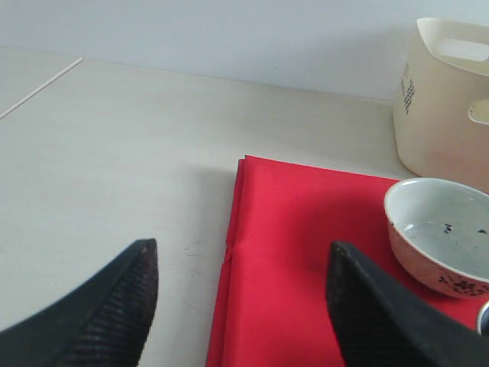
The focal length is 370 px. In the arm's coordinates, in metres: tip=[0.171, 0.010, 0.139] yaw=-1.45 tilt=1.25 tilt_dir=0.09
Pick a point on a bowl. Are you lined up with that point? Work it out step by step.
Bowl: pixel (439, 233)
Spot straight below the gripper: below the image
Offset right in the image: about 0.200 m
Offset up in the image: about 0.170 m
Image right, in the arm's axes = (cos(yaw), sin(yaw)) = (cos(-1.45), sin(-1.45)) = (0.121, -0.993)
Image up, in the arm's axes = (-sin(yaw), cos(yaw)) = (0.993, 0.121)
Move = offset right * image right + offset up * image up = 0.200 * (0.121, -0.993) + 0.170 * (0.993, 0.121) = (0.193, -0.178) m
Goal = tip + move = (0.171, 0.010) + (0.193, -0.178) = (0.364, -0.168) m
Length of the move = sqrt(0.193^2 + (-0.178)^2) = 0.263 m
Lined up (within 0.02 m)? 0.263 >= 0.02, so no
